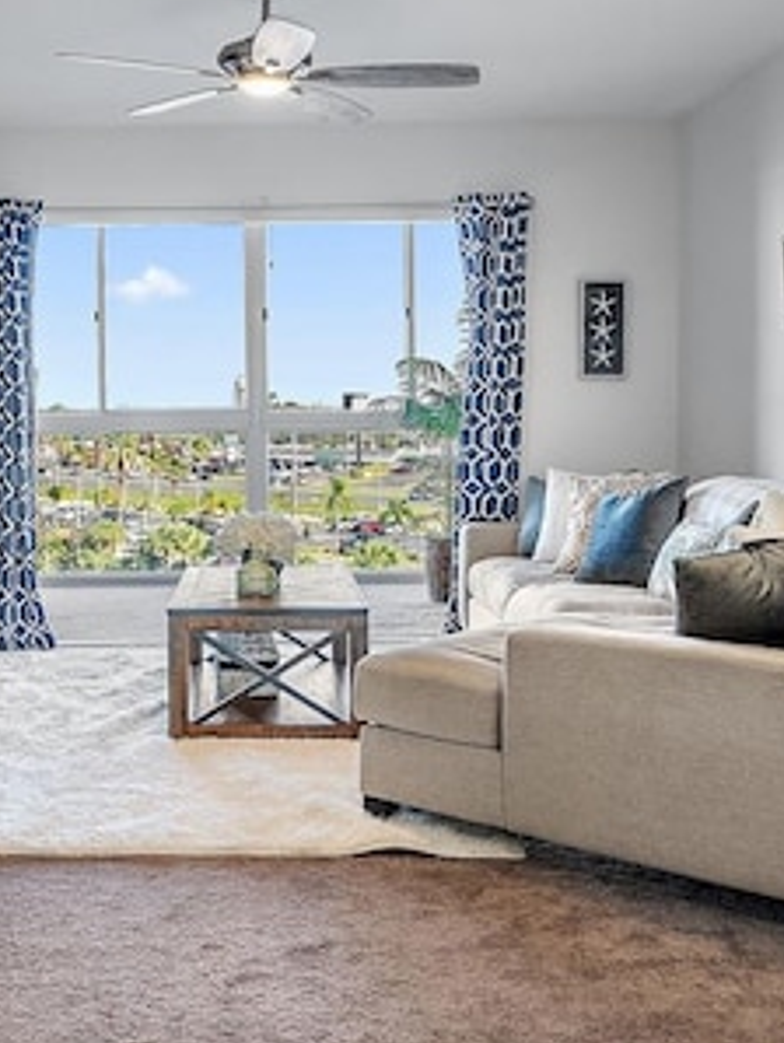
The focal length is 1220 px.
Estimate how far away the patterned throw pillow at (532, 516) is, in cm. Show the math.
Endpoints: (538, 474), (525, 557)
Actual span ≈ 38.1 cm
Span in the image = sqrt((538 - 525)^2 + (557 - 474)^2) = 84 px
Depth = focal length * actual span / span in the image = 1220 * 38.1 / 84 = 553.4 cm
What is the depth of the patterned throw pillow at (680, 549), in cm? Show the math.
Endpoints: (654, 598), (730, 527)
Actual span ≈ 37.7 cm
Span in the image = sqrt((730 - 654)^2 + (598 - 527)^2) = 104 px
Depth = focal length * actual span / span in the image = 1220 * 37.7 / 104 = 442.2 cm
